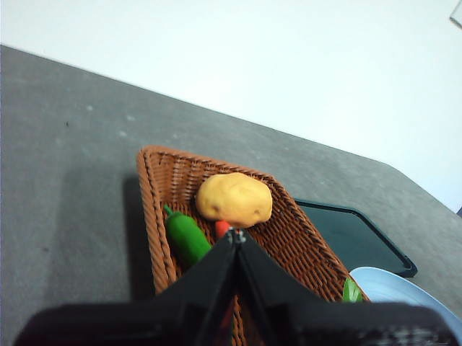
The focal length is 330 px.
the tan potato_width (mm): 59
farther of the tan potato and the small green pepper at (x=190, y=243): tan potato
length estimate for the tan potato (mm): 88
line length the tan potato at (x=236, y=198) to the small green pepper at (x=190, y=243) (mm): 83
